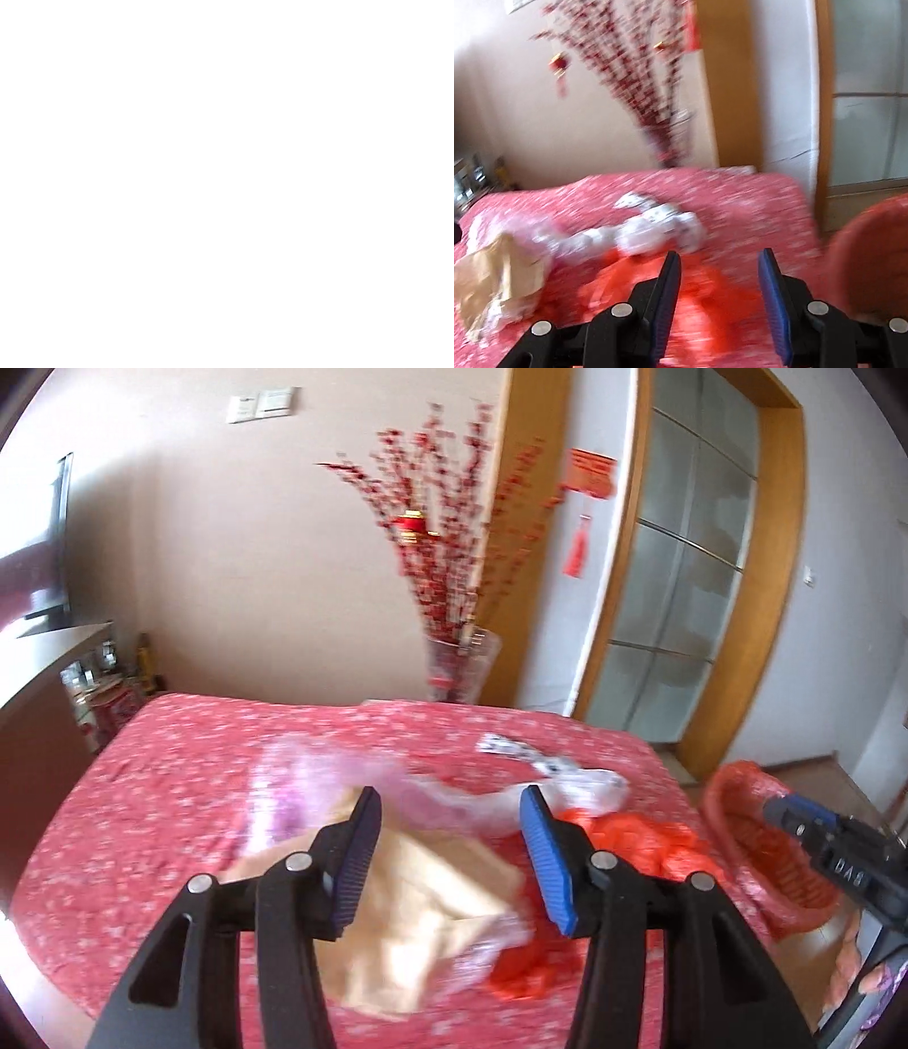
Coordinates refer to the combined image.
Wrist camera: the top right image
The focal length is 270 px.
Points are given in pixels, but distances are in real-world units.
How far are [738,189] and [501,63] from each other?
1.10 m

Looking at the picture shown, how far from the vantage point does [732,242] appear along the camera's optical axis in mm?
294

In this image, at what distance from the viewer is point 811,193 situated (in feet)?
3.30

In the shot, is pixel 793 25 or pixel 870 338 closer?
pixel 870 338

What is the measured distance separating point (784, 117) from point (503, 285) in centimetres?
89.8

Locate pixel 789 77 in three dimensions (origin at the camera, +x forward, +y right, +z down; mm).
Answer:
(792, 342, -351)

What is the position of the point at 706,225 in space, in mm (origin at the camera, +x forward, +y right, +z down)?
(327, 31, 50)

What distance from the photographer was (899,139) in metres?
1.10

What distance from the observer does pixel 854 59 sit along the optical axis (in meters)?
0.96

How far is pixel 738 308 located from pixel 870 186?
1486mm

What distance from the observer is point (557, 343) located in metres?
0.07

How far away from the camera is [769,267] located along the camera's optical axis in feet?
0.32

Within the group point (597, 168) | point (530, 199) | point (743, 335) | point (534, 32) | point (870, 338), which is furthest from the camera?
point (597, 168)

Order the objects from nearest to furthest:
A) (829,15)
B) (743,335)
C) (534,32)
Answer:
(743,335), (829,15), (534,32)

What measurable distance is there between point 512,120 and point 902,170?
2.01 m

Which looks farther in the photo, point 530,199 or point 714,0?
point 714,0

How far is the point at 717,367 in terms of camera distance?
182 millimetres

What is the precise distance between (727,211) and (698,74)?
631mm

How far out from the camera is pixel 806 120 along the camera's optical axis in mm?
861

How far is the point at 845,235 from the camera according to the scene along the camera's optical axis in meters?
0.25

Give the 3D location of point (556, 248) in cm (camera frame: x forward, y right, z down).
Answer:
(28.3, -14.2, 7.1)

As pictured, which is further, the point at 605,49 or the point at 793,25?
the point at 793,25

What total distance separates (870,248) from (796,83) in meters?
0.69
